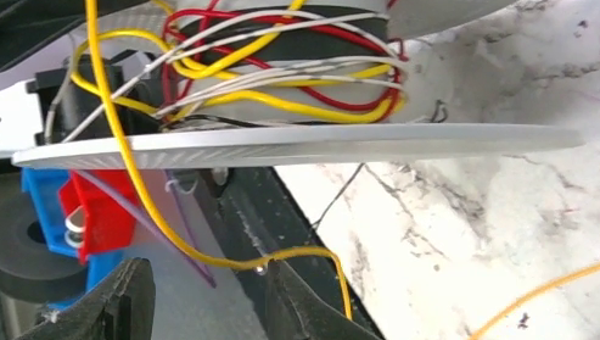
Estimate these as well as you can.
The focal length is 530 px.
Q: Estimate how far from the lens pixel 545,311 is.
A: 0.256 meters, roughly.
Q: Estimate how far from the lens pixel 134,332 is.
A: 0.110 meters, roughly.
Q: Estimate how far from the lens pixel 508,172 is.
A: 0.264 meters, roughly.
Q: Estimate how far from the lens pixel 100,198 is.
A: 0.683 meters, roughly.
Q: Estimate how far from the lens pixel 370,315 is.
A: 0.358 meters, roughly.
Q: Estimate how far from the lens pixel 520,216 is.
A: 0.261 meters, roughly.
